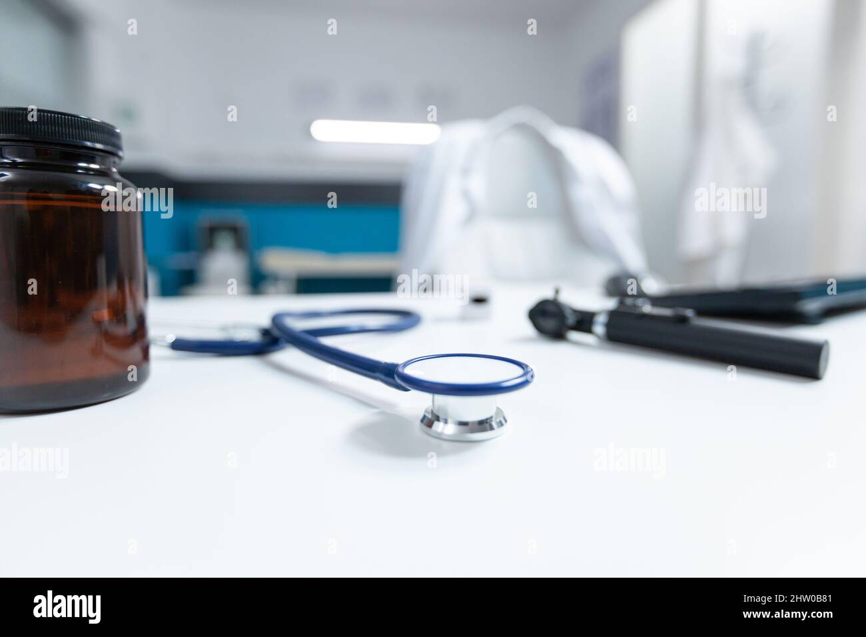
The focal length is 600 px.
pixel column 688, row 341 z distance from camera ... 31.7 cm
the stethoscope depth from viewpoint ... 21.9 cm
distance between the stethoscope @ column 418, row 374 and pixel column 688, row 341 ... 17.1 cm
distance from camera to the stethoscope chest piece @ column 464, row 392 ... 20.3 cm
